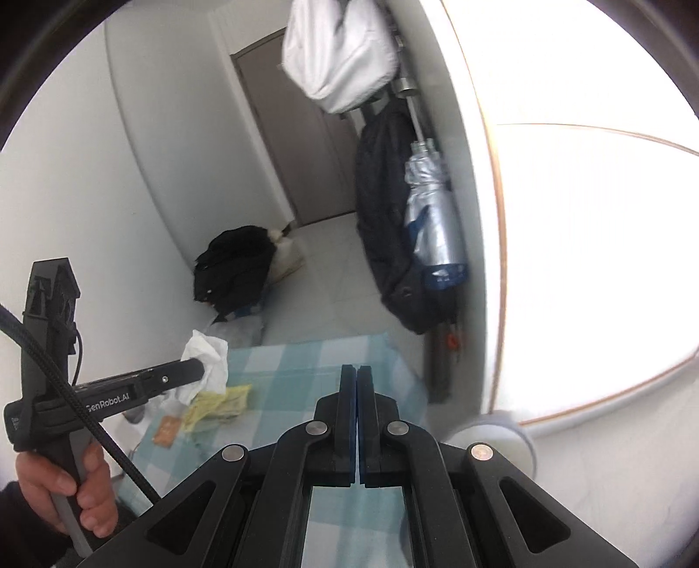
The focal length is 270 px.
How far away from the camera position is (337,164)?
2191 millimetres

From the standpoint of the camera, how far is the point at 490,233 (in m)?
0.237

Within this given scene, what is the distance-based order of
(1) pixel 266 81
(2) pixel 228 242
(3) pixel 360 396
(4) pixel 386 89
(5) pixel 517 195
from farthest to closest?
(1) pixel 266 81 → (2) pixel 228 242 → (4) pixel 386 89 → (5) pixel 517 195 → (3) pixel 360 396

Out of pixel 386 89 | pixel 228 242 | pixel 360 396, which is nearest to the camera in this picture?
pixel 360 396

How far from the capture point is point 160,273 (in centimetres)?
108.1

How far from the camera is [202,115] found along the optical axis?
4.520 ft

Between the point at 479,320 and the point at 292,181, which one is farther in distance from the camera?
the point at 292,181

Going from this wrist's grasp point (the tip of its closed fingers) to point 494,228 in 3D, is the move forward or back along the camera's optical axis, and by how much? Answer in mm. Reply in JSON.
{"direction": "forward", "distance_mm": 103}

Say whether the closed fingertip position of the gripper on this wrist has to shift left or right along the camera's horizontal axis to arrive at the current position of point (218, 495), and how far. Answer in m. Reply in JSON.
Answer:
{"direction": "left", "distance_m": 0.035}

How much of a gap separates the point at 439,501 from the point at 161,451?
0.491m

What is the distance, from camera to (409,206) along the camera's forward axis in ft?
1.202

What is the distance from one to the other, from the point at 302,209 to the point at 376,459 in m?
2.682

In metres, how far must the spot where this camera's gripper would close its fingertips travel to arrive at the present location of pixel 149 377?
0.137

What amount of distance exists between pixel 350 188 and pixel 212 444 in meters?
2.378

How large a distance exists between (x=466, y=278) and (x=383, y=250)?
0.508 ft

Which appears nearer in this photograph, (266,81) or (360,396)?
(360,396)

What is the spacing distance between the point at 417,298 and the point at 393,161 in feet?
0.777

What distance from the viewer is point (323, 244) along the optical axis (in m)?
1.979

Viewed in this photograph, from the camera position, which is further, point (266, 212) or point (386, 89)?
point (266, 212)

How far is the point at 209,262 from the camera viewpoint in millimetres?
1201

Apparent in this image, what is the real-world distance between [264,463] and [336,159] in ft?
8.176

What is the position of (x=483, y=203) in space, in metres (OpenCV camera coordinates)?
(0.118, -0.094, 0.219)

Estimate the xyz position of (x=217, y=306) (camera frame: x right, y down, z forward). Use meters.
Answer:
(-0.670, 0.013, 1.183)

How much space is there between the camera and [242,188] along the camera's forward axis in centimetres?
185.9

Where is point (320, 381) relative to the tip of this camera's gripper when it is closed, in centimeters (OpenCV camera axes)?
(-5.1, 7.1, 23.2)

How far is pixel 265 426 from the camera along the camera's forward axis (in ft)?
1.064

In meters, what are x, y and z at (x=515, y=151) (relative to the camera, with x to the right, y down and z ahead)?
(0.143, -0.137, 0.183)
